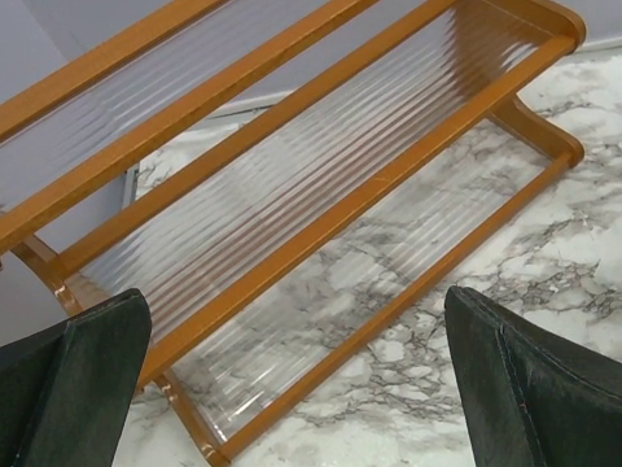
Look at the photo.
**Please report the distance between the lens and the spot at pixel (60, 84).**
around 32.7 cm

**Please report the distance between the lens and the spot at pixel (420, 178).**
around 59.5 cm

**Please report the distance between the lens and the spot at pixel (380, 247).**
around 55.8 cm

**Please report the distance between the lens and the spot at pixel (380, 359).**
around 49.3 cm

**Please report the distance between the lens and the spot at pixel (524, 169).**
around 57.6 cm

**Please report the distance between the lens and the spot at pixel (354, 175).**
around 61.1 cm

